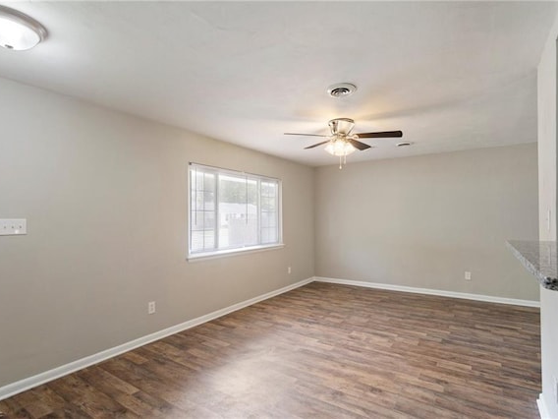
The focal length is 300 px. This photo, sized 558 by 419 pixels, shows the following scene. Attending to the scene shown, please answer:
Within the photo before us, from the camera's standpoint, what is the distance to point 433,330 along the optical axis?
11.2ft

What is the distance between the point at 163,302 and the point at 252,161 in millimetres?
2386

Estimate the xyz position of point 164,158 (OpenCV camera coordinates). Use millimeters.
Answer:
(-1295, -573, 3386)

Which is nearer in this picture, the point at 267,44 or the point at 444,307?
the point at 267,44

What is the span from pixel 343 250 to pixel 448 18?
186 inches

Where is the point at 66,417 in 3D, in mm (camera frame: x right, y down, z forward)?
(-1416, 1385, 2002)

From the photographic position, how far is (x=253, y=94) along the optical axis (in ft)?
8.40

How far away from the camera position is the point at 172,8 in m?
1.50

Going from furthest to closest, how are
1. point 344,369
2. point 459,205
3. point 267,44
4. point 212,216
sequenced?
point 459,205
point 212,216
point 344,369
point 267,44

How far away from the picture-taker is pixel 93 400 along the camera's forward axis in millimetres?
2172

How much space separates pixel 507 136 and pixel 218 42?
4.01 m

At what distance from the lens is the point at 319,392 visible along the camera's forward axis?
7.33 ft

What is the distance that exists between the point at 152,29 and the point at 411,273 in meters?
5.10

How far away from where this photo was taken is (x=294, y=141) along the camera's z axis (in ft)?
13.4

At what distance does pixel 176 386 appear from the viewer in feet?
7.70

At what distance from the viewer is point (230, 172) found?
4.29m

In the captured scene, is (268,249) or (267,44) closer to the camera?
(267,44)

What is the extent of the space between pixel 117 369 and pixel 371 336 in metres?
2.53

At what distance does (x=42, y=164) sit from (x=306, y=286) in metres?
4.46

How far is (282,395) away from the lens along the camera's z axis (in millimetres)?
2207

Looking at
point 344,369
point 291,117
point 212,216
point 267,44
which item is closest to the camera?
point 267,44

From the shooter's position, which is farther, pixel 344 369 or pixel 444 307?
pixel 444 307

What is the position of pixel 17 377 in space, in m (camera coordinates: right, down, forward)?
(-1.99, 1.27, 2.29)
